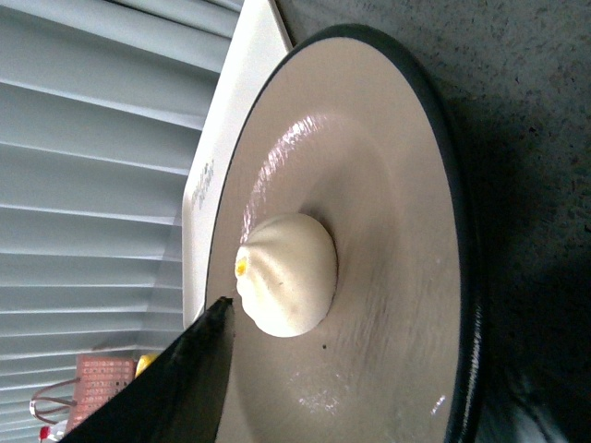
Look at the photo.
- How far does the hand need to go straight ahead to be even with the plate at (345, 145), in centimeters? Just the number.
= 8.4
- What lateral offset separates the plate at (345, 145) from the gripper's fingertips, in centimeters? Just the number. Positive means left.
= -1.4
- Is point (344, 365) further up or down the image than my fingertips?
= down
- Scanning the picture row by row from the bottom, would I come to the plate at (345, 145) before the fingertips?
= no
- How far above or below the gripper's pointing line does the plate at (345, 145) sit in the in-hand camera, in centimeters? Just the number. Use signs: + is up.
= 1.9
